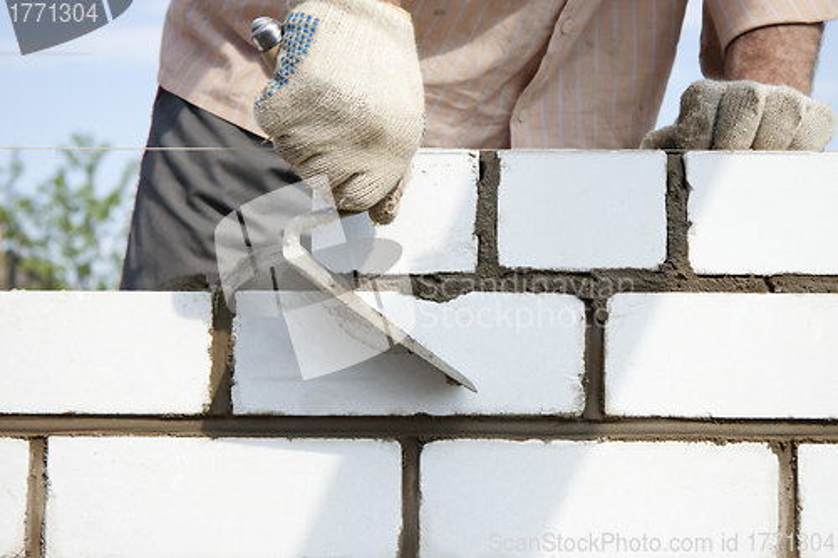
- Ranking the trowel at (x=329, y=215) and the dark trousers by distance from the camera, which comes out farther?
- the dark trousers
- Looking at this picture, how long is the trowel at (x=329, y=215)? [millimeters]
- approximately 278 mm
- What's the distance from my viewpoint to the work glove at (x=746, y=119)? [millimeters]
- approximately 617 mm
